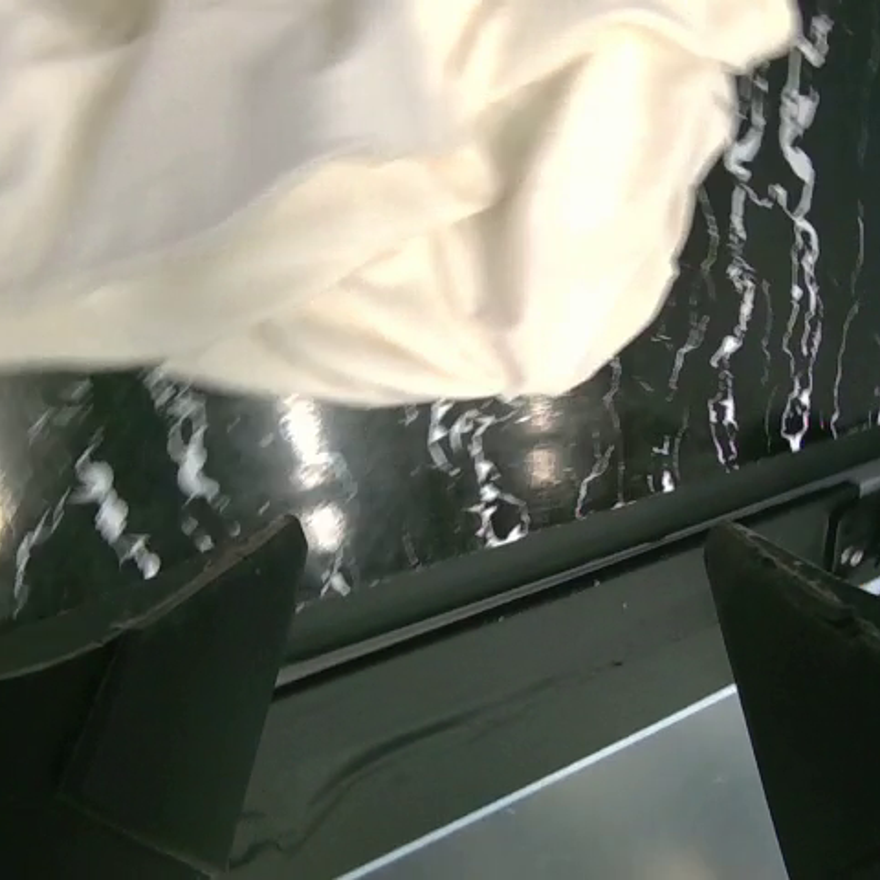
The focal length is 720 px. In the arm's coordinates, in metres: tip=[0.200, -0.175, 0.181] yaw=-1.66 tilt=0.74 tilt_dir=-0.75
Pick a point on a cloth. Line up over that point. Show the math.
Cloth: at (347, 184)
Spot straight below the gripper: (312, 386)
Gap right in the image ≈ 0.010 m
Gap up in the image ≈ 0.074 m
Image right, in the arm's axes = (cos(yaw), sin(yaw)) = (cos(-1.66), sin(-1.66)) = (-0.089, -0.996)
Image up, in the arm's axes = (-sin(yaw), cos(yaw)) = (0.996, -0.089)
Move = gap right * image right + gap up * image up = 0.010 * (-0.089, -0.996) + 0.074 * (0.996, -0.089) = (0.073, -0.017) m
Goal = tip + move = (0.200, -0.175) + (0.073, -0.017) = (0.273, -0.192) m
Length of the move = sqrt(0.073^2 + (-0.017)^2) = 0.075 m
Lined up already (within 0.02 m)? 0.075 >= 0.02, so no
